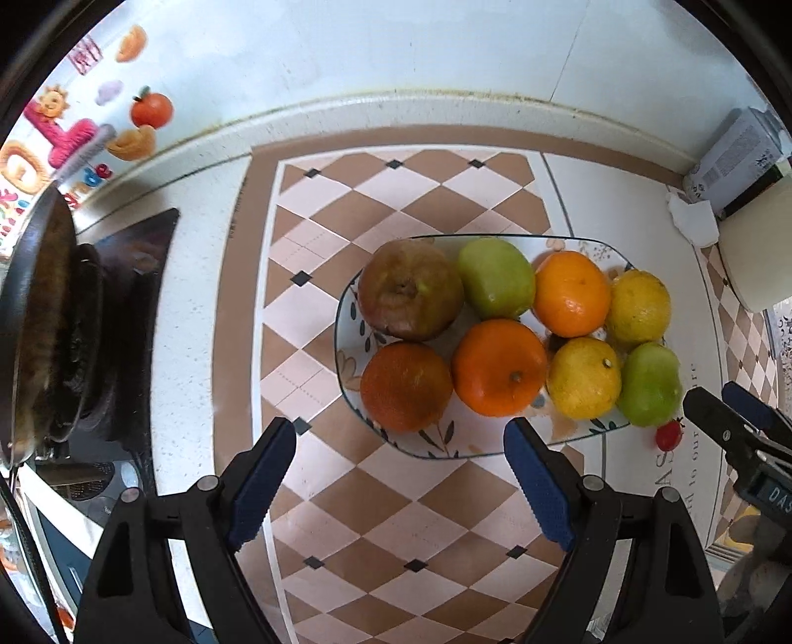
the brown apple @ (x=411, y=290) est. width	6.5 centimetres
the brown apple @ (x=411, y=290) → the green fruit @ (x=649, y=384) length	17.1 centimetres
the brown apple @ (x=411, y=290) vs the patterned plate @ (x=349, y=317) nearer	the brown apple
